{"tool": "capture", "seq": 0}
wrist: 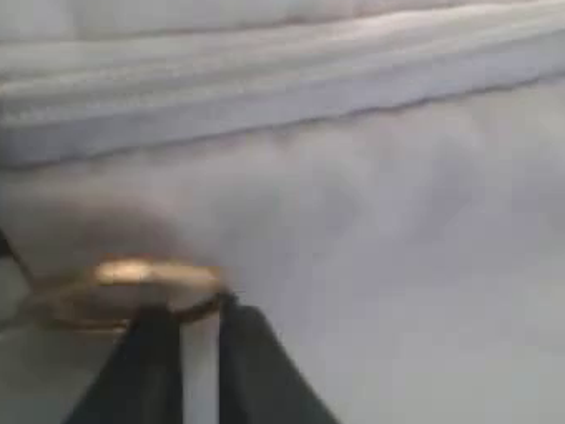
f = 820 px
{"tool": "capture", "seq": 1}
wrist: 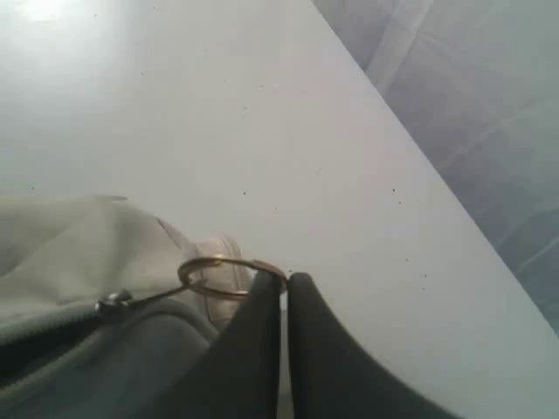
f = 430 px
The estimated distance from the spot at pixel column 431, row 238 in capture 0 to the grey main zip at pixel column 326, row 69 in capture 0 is 3.4 centimeters.
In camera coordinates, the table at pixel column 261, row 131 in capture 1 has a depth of 48.0 centimeters.
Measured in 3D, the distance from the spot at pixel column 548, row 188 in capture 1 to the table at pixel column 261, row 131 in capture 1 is 31.3 centimeters.
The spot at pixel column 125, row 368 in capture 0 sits 9.7 centimeters from the camera.
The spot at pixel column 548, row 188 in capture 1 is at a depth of 46.1 centimeters.
